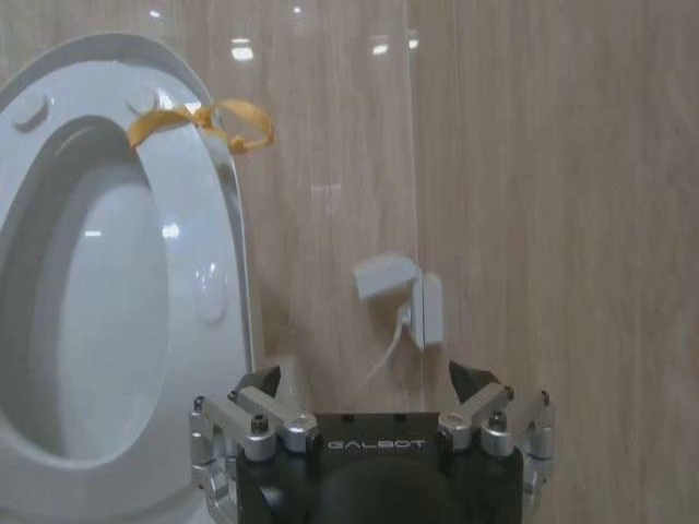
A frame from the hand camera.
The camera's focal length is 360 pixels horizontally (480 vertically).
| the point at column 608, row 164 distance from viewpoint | 26.0 centimeters |
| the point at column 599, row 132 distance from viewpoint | 26.8 centimeters |
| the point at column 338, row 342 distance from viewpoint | 79.7 centimeters |
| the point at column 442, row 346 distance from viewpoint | 64.4 centimeters |
